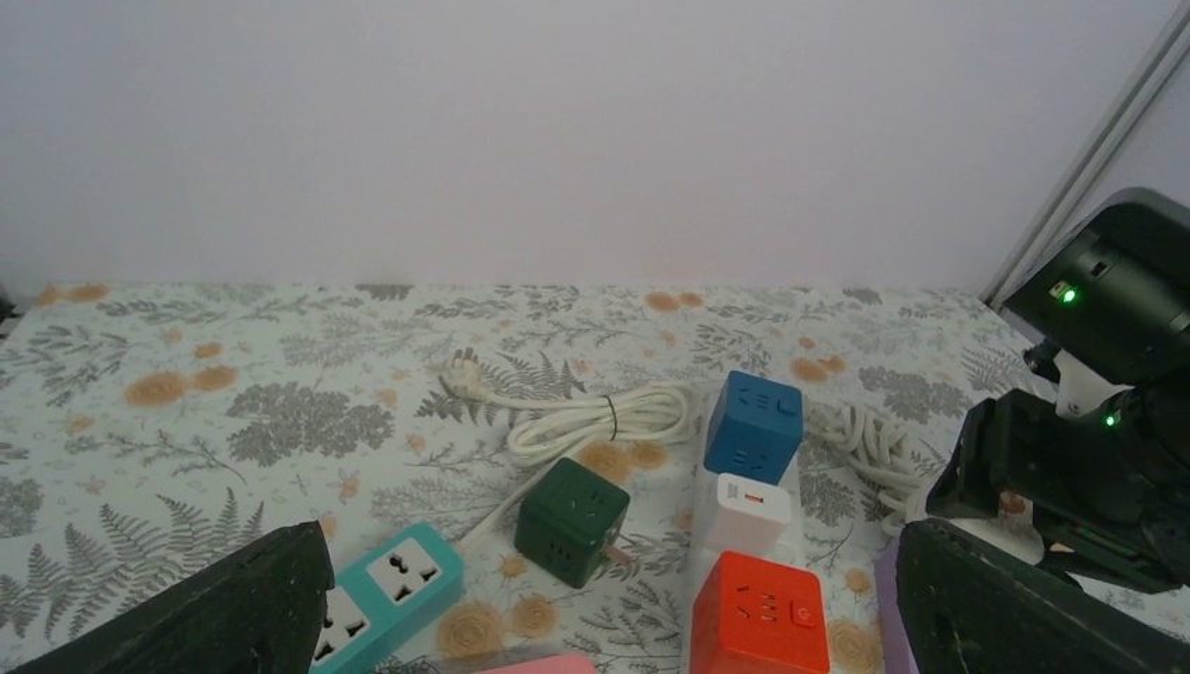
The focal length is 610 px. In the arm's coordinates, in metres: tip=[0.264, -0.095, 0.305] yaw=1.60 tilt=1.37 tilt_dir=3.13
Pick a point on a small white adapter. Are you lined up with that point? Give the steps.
Small white adapter: pixel (750, 513)
Where the gripper would land if lowered straight down: below the picture
Gap right in the picture ≈ 0.138 m
Gap up in the picture ≈ 0.190 m
Picture right, in the arm's axes = (cos(yaw), sin(yaw)) = (cos(1.60), sin(1.60)) = (-0.029, 1.000)
Picture up, in the arm's axes = (-sin(yaw), cos(yaw)) = (-1.000, -0.029)
Move = gap right × picture right + gap up × picture up = 0.138 × (-0.029, 1.000) + 0.190 × (-1.000, -0.029) = (-0.194, 0.132) m
Goal = tip + move = (0.264, -0.095) + (-0.194, 0.132) = (0.070, 0.037) m
Distance to move = √((-0.194)² + 0.132²) = 0.235 m
Lined up (within 0.02 m)? 0.235 ≥ 0.02, so no
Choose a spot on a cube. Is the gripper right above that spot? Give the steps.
Cube: pixel (571, 506)
Where the gripper would land if lowered straight down: below the picture
Gap right in the picture ≈ 0.025 m
Gap up in the picture ≈ 0.197 m
Picture right, in the arm's axes = (cos(yaw), sin(yaw)) = (cos(1.60), sin(1.60)) = (-0.029, 1.000)
Picture up, in the arm's axes = (-sin(yaw), cos(yaw)) = (-1.000, -0.029)
Move = gap right × picture right + gap up × picture up = 0.025 × (-0.029, 1.000) + 0.197 × (-1.000, -0.029) = (-0.198, 0.019) m
Goal = tip + move = (0.264, -0.095) + (-0.198, 0.019) = (0.066, -0.076) m
Distance to move = √((-0.198)² + 0.019²) = 0.199 m
Lined up (within 0.02 m)? 0.199 ≥ 0.02, so no
